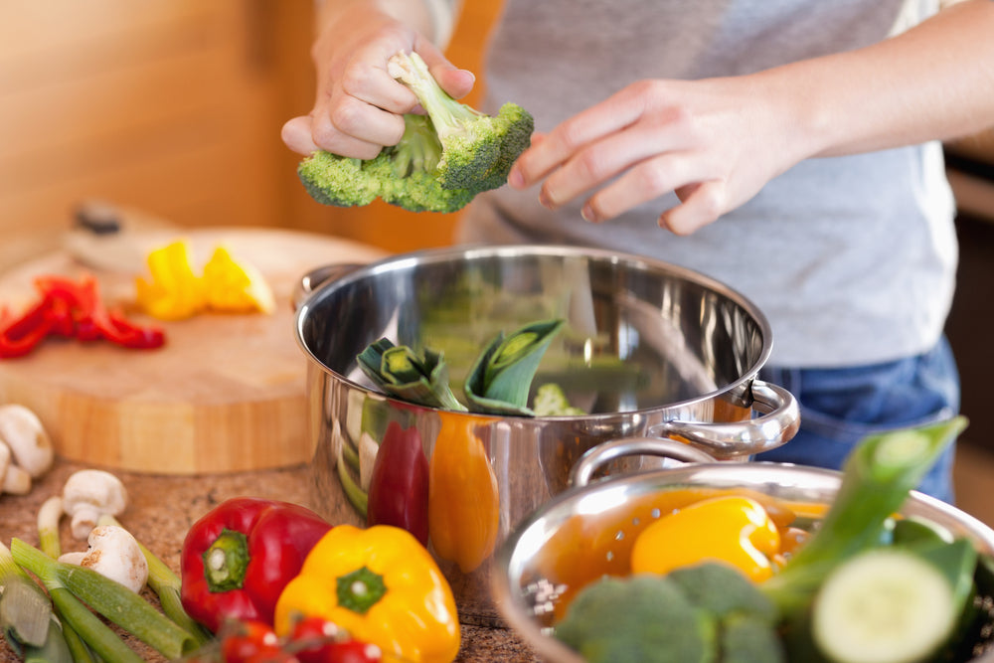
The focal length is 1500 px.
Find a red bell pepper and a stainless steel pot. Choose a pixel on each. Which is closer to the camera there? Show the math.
Red bell pepper: pixel (244, 559), depth ≈ 70.3 cm
Stainless steel pot: pixel (598, 365), depth ≈ 90.4 cm
Depths: 70.3 < 90.4
Closer to the camera: red bell pepper
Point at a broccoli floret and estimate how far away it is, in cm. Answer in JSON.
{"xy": [387, 174], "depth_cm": 79.9}
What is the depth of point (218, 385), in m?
0.955
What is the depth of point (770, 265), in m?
0.976
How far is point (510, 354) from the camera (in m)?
0.758
